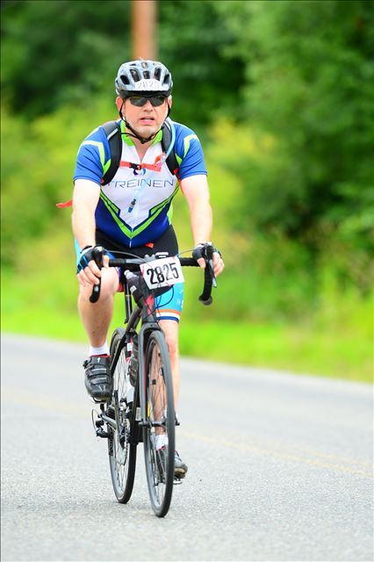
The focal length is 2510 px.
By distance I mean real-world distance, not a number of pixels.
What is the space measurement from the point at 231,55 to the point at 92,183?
6057 centimetres

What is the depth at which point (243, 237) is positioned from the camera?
165 feet

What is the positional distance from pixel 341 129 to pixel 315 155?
221 inches

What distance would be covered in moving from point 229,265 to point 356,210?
7.41 meters

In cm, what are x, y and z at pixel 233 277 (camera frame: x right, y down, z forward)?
(83, -7, 4447)

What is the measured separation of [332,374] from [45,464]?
1472cm

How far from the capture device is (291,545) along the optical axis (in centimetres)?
1123

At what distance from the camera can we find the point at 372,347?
33.8 metres

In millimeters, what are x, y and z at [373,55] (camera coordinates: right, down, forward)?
(3722, -4492, 50094)

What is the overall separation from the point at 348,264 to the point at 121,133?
30635 mm

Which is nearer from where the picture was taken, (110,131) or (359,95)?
(110,131)

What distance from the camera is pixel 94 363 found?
46.3ft

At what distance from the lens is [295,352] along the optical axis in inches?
1350

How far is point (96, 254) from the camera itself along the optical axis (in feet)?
39.5

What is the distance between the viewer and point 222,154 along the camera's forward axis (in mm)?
62719

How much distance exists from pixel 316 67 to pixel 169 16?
2671 centimetres

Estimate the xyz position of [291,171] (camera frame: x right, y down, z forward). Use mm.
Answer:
(2410, -2511, 57687)

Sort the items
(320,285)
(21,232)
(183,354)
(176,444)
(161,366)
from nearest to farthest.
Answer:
(161,366), (176,444), (183,354), (320,285), (21,232)

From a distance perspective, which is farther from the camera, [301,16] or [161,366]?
[301,16]

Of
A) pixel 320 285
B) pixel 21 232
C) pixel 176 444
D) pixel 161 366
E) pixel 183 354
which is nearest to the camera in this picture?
pixel 161 366

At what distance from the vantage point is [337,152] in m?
55.1

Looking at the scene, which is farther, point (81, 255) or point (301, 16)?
point (301, 16)

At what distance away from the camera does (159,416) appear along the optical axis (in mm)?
12500
